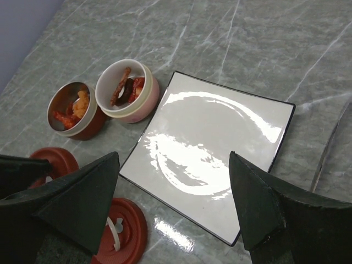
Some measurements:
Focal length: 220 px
1. Please give distance of the spot at pixel (38,17) from the white plate seen at (220,126). Report lengths in centimetres. Round it. Leave out the unit.
67
2. Report the depth value at the white plate seen at (220,126). Report lengths in centimetres. Round it. Leave out the unit.
35
3. distance from camera to the spot at pixel (259,230) (centimetres)? Round it. Leave out the unit.
9
